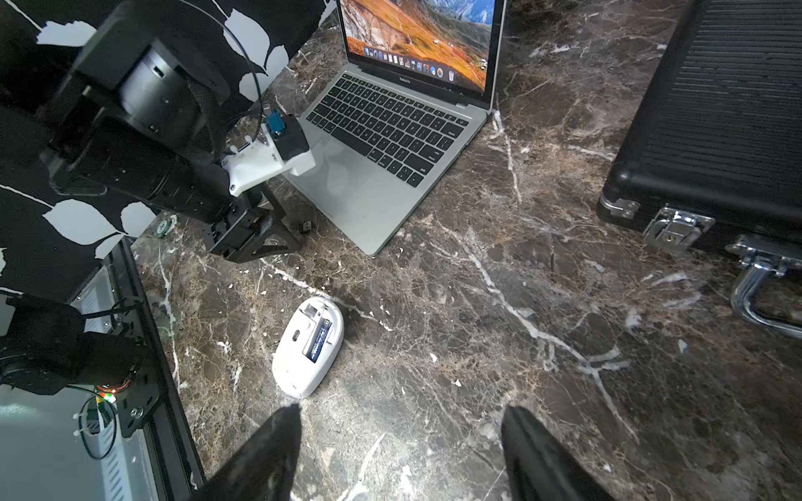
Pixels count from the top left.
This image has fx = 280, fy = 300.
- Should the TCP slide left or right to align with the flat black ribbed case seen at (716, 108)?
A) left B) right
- B)
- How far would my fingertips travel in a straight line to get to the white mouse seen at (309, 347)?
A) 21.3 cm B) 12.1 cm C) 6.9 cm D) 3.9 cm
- A)
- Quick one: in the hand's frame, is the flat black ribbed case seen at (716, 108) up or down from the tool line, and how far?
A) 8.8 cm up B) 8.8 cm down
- A)
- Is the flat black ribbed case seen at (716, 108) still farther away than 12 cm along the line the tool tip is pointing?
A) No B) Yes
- B)
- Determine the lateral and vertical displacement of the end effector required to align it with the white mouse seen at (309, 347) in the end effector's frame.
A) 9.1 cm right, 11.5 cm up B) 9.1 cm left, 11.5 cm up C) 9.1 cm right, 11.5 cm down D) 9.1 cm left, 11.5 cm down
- D)
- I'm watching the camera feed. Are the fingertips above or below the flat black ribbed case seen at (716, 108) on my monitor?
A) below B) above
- A)
